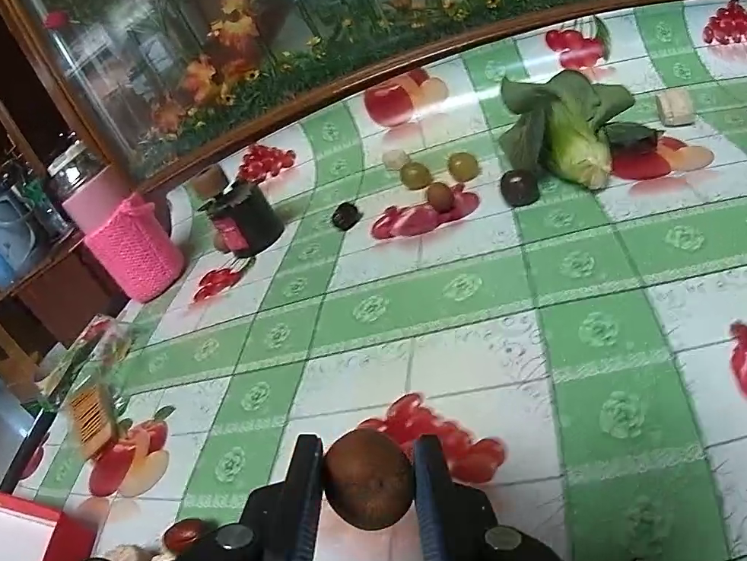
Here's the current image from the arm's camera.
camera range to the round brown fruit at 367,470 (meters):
0.110
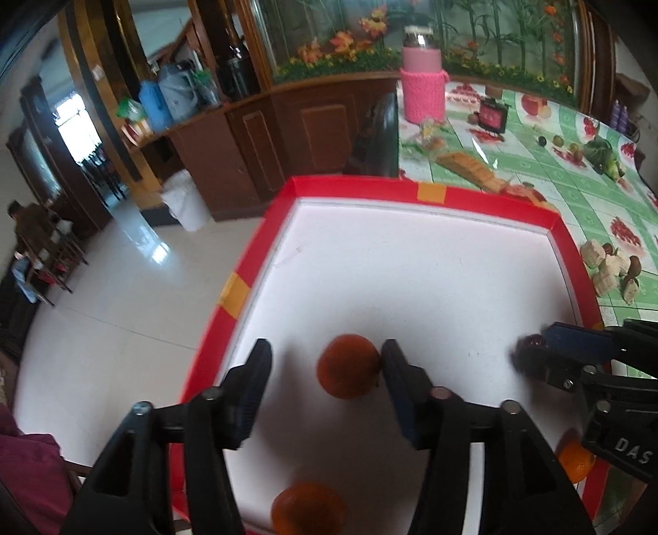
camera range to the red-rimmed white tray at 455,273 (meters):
0.165
